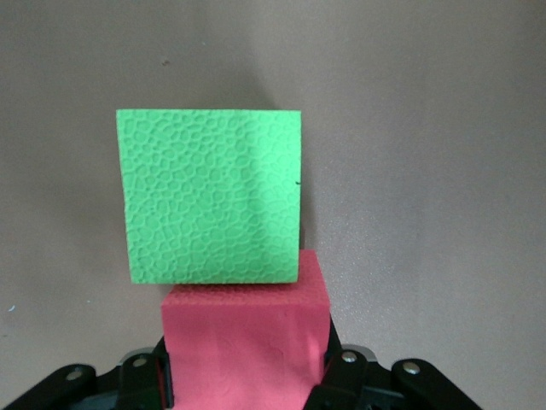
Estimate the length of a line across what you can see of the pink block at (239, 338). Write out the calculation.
True size ≈ 5.9 cm
Edges: (167, 348), (328, 326)
Size in pixels = √((328 − 167)² + (348 − 326)²) = 162 px
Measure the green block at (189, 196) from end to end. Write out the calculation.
True size ≈ 6.0 cm
Edges: (124, 196), (299, 196)
Size in pixels = 299 − 124 = 175 px
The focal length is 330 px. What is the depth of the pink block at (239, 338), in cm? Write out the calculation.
Distance = focal length × true size / size in pixels = 330 × 5.9 / 162 = 12.0 cm
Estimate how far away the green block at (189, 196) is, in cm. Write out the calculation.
Distance = focal length × true size / size in pixels = 330 × 6.0 / 175 = 11.3 cm
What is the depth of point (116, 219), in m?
0.174
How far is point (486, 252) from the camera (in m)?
0.190
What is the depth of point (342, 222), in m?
0.181
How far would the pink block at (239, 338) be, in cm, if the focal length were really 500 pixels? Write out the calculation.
Distance = focal length × true size / size in pixels = 500 × 5.9 / 162 = 18.2 cm
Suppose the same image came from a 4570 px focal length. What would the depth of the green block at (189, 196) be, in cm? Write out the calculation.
Distance = focal length × true size / size in pixels = 4570 × 6.0 / 175 = 156.7 cm
